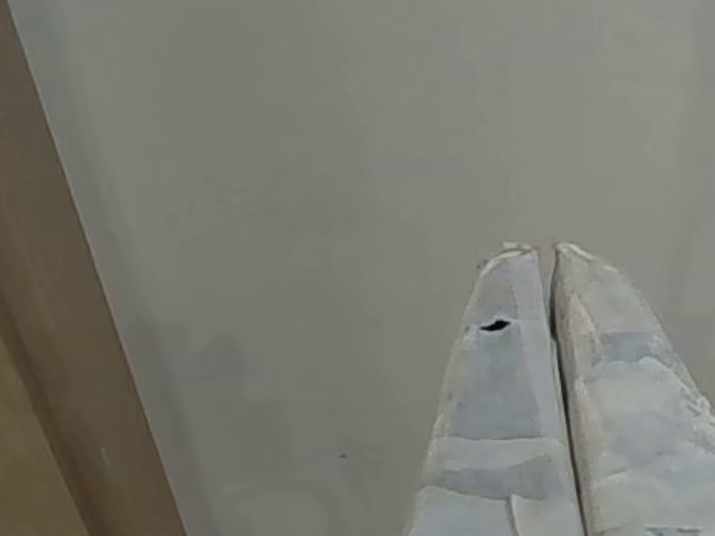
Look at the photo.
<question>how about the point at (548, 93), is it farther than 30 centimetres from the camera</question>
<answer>yes</answer>
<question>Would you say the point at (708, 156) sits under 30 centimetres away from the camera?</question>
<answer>no</answer>
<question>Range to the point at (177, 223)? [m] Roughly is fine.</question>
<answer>0.59 metres</answer>
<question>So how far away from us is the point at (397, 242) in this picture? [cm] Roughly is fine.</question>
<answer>60 centimetres</answer>
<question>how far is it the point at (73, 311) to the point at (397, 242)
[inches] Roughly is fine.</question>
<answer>8 inches</answer>
